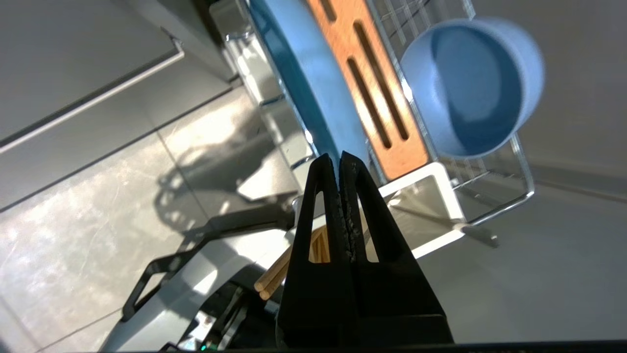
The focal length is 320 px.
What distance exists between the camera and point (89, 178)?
0.883 meters

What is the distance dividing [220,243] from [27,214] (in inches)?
26.07

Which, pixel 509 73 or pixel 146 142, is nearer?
pixel 509 73

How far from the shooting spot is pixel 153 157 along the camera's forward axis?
2.875ft

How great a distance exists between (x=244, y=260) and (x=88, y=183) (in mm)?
558

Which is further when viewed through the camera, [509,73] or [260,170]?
[260,170]

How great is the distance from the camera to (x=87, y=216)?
0.907m

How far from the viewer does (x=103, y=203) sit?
90.1 centimetres

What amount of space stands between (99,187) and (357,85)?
2.923ft

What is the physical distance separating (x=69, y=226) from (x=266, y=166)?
600 mm

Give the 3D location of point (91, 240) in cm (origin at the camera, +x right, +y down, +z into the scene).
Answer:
(-64.9, 18.1, 92.4)

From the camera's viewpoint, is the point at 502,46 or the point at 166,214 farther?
the point at 166,214

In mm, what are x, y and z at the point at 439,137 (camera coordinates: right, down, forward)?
(122, -41, 308)

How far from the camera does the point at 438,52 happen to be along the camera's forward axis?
0.292 metres

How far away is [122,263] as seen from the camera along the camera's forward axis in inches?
37.08

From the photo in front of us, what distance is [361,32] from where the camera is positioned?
0.266 m

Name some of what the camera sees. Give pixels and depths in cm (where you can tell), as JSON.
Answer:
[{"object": "white caddy", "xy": [441, 172]}, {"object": "light-blue plate", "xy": [313, 98]}, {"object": "light-blue bowl", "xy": [470, 88], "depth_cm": 28.8}]

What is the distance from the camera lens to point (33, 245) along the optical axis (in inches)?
36.26
